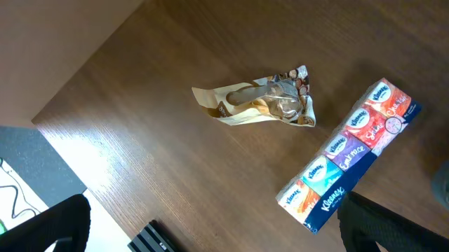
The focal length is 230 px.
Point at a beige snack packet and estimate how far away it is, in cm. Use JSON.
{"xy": [273, 98], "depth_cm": 39.0}
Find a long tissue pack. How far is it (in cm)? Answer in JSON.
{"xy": [386, 109], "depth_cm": 35.6}
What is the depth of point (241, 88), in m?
0.44
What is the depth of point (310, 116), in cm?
37.3
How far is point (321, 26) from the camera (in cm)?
44.7
